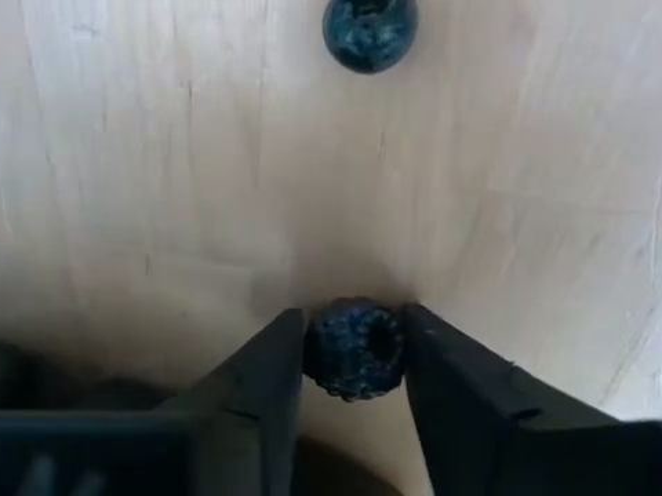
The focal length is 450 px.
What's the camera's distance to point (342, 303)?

10.2 centimeters.

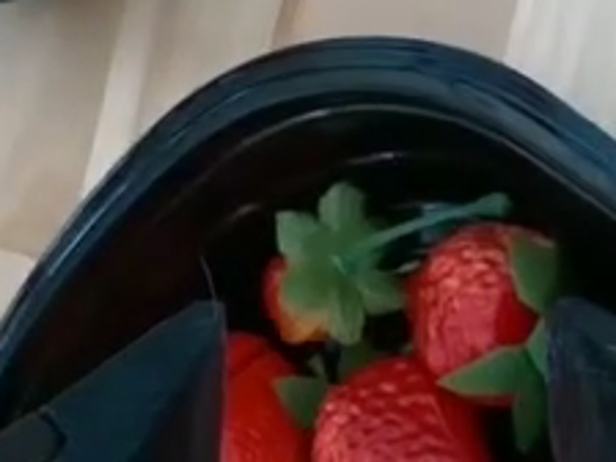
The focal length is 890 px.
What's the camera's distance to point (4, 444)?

6.9 centimeters.

